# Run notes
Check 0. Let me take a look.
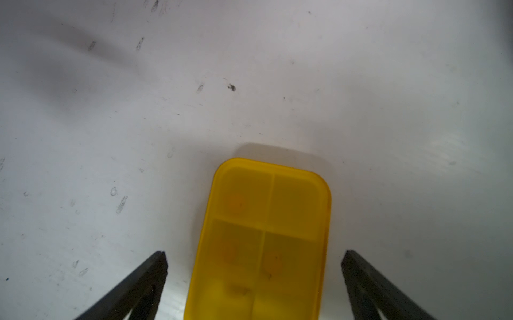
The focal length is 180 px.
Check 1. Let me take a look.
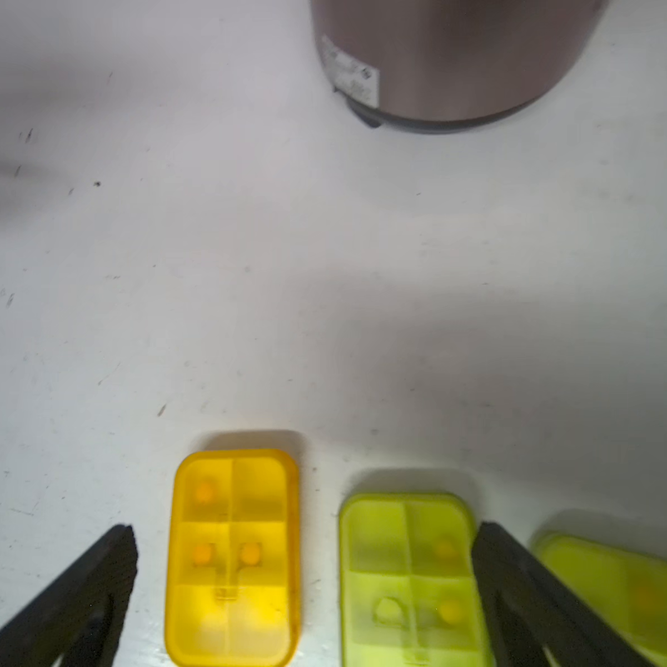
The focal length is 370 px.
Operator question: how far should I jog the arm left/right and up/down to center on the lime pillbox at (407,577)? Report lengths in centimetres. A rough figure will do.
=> right 5 cm; down 9 cm
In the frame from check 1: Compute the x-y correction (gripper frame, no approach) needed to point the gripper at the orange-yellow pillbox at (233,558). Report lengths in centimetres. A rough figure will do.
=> left 4 cm; down 10 cm
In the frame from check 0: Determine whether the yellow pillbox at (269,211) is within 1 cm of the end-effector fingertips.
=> no
